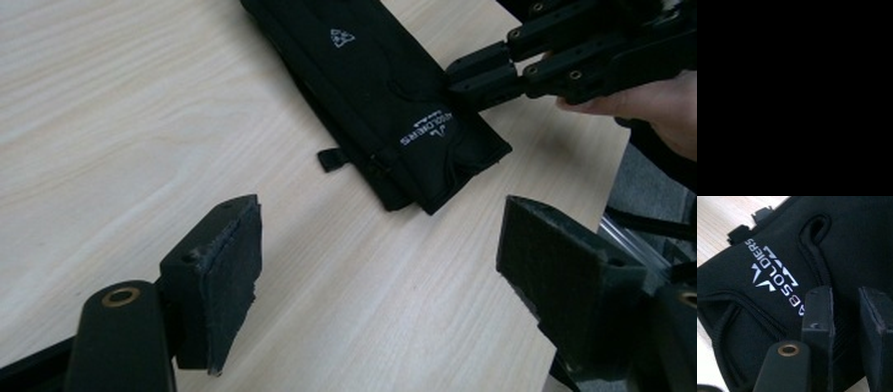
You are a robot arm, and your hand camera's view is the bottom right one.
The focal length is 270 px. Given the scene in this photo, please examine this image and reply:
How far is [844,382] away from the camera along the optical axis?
0.10 meters

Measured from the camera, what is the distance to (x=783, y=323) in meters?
0.10

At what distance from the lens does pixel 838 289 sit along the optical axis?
9.6 centimetres

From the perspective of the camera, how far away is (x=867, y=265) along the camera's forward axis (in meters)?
0.10

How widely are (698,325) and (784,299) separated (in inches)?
2.88

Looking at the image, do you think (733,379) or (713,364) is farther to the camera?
(713,364)

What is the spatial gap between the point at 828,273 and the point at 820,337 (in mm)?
32

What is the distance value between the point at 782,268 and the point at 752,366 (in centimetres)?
3.6

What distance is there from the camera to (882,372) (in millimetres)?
69

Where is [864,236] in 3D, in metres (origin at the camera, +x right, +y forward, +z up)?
(0.026, 0.098, 0.022)

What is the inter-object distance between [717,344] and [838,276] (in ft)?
0.16

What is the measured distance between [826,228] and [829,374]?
5.5 centimetres

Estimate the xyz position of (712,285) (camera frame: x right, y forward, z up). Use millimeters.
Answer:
(-32, 107, 3)

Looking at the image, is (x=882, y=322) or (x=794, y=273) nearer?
(x=882, y=322)

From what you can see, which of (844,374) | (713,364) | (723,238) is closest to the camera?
(844,374)

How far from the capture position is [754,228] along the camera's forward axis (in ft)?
0.46

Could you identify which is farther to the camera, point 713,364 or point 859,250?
point 713,364

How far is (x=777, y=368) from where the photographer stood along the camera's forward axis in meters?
0.06

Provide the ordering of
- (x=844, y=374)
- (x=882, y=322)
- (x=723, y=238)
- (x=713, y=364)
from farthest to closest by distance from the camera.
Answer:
(x=723, y=238), (x=713, y=364), (x=844, y=374), (x=882, y=322)

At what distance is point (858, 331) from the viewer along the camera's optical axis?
9.3cm

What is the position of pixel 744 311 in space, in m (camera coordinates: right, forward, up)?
(-0.019, 0.101, -0.007)

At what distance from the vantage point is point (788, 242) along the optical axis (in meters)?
0.10

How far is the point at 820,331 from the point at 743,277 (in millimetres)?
46
